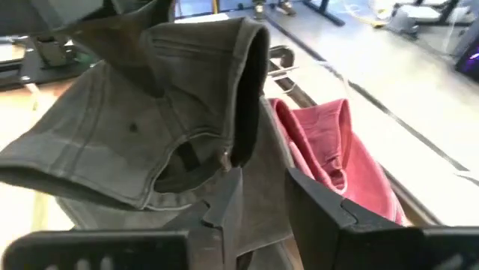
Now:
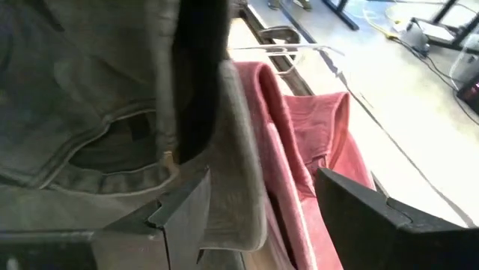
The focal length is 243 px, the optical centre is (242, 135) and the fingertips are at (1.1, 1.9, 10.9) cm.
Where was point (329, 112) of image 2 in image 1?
[333, 118]
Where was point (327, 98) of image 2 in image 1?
[329, 107]
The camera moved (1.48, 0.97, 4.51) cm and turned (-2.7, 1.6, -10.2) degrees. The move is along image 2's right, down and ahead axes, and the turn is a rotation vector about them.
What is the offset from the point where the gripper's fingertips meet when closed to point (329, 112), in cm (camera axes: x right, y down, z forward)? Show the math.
In image 1: (333, 118)
Lens distortion: small, but there's too little parallax to triangulate reliably
Estimated depth ≈ 25.9 cm
Right of the camera = (x − centre x) × depth ÷ focal length = (329 − 242) × 25.9 ÷ 243 = 9.3 cm
Down from the camera = (y − centre y) × depth ÷ focal length = (112 − 135) × 25.9 ÷ 243 = -2.5 cm
From the fingertips = (right, down, depth) − fingertips = (9.3, -2.5, 25.9) − (1.1, 1.9, 10.9) = (8.2, -4.4, 15.0) cm
Between the fingers? no
